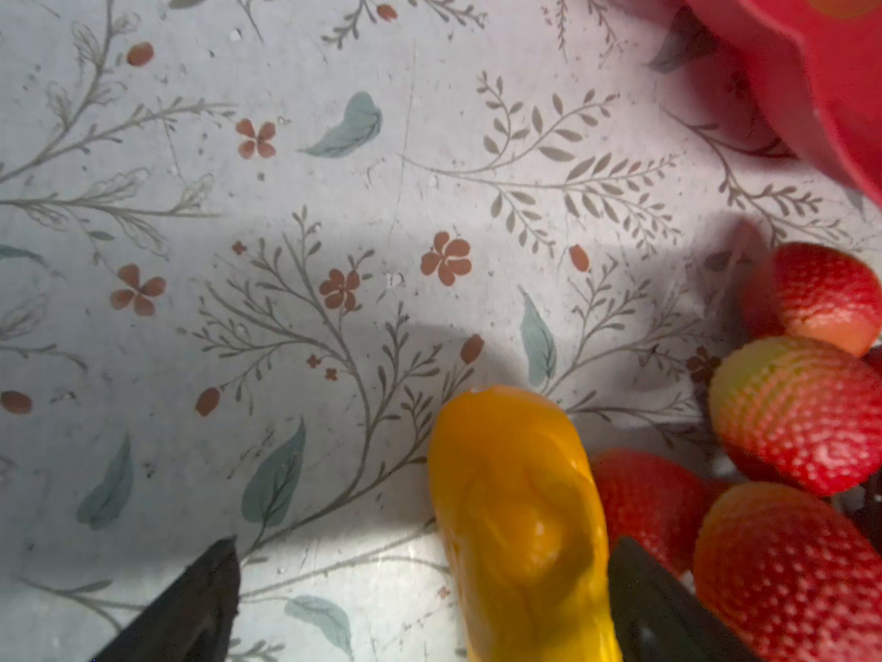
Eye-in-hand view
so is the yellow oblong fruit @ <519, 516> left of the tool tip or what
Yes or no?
No.
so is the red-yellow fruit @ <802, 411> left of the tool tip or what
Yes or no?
No.
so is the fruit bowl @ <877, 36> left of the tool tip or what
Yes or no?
No.
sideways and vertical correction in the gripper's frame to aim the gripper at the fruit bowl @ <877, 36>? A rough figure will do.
Aligning the claw with the fruit bowl @ <877, 36> in the end effector's frame takes 19 cm to the right and 11 cm up.
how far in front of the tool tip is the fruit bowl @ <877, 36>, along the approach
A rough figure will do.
The remaining forward travel before the fingers are even with the fruit bowl @ <877, 36> is 14 cm.
